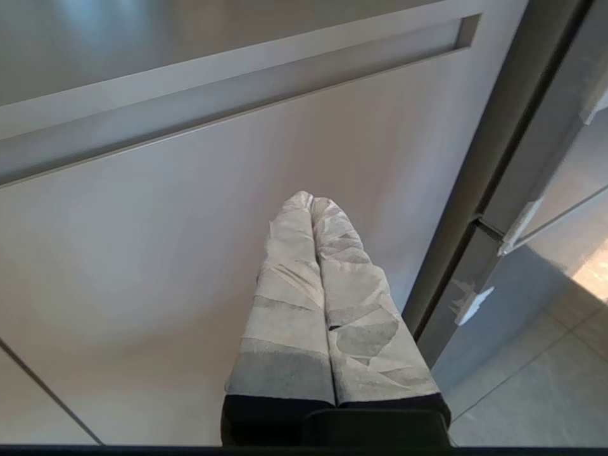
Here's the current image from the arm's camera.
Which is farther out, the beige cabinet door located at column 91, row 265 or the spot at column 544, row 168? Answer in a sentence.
The spot at column 544, row 168 is further away.
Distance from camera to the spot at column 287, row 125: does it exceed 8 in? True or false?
True
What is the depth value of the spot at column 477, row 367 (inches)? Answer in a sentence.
The camera is 48.9 in from the spot at column 477, row 367.
